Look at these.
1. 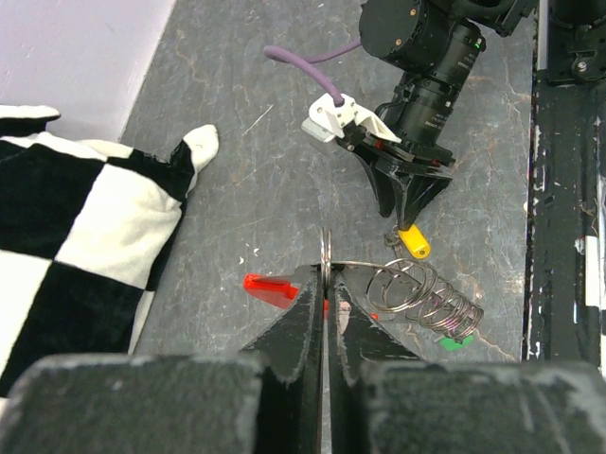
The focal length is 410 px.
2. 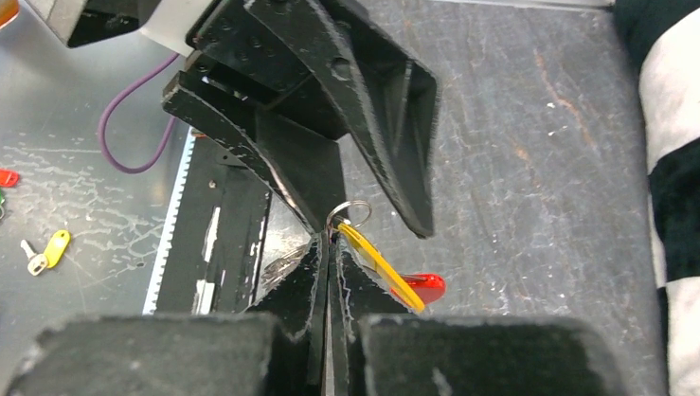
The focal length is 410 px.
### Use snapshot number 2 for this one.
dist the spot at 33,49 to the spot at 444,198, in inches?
25.8 inches

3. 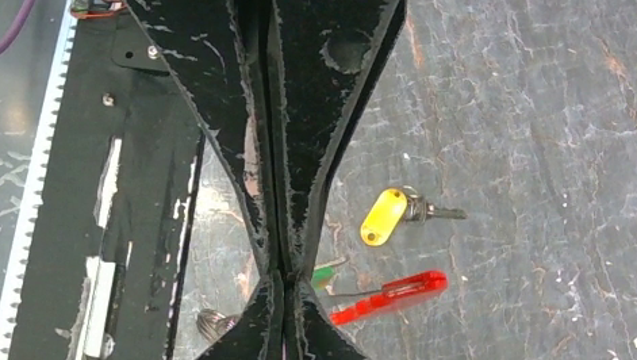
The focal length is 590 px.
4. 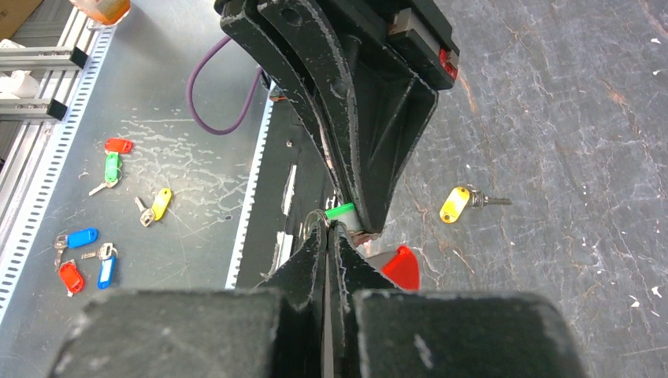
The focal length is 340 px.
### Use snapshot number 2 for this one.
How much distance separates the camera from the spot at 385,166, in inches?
6.7 inches

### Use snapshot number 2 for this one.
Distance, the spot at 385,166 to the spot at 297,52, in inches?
2.3 inches

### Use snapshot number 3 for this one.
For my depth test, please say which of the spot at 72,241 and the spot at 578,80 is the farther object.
the spot at 578,80

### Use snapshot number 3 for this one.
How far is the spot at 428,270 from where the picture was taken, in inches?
17.7 inches

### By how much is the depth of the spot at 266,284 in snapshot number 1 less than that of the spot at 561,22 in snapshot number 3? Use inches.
13.4 inches

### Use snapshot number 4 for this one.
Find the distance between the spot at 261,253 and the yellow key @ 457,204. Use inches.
10.0 inches

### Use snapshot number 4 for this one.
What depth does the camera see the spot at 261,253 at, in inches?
17.5 inches

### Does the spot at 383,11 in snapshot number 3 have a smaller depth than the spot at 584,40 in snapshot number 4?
yep

